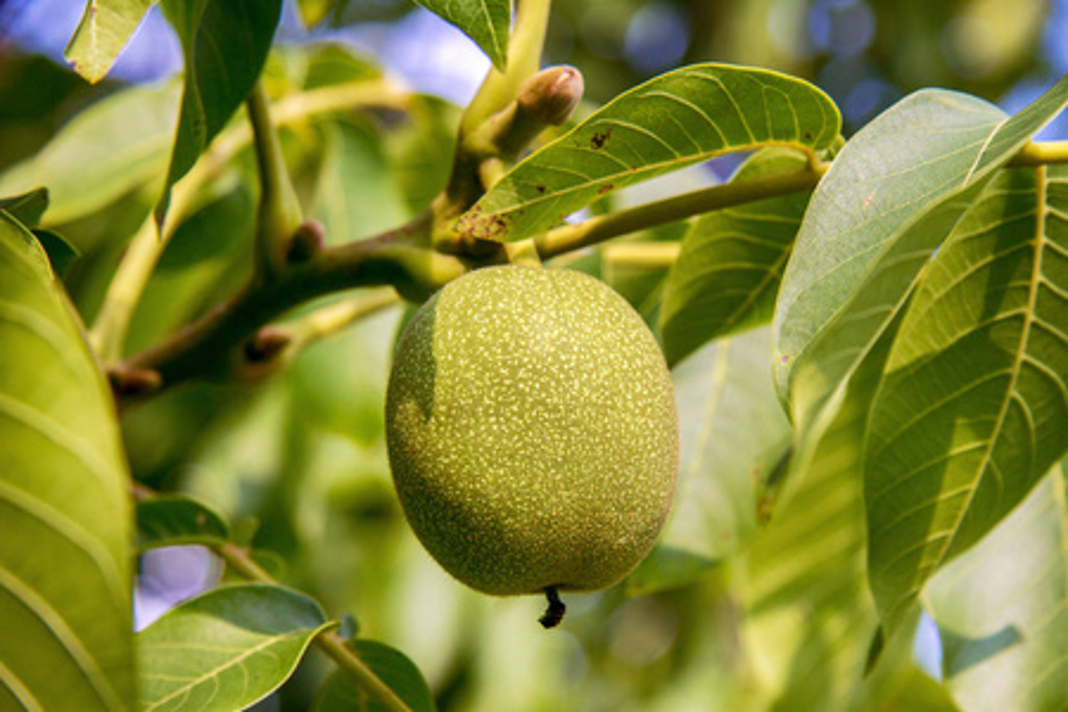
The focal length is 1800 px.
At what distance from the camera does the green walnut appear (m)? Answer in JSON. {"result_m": 0.253}
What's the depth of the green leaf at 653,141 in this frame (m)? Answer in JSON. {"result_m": 0.265}
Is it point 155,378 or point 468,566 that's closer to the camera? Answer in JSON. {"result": "point 468,566"}
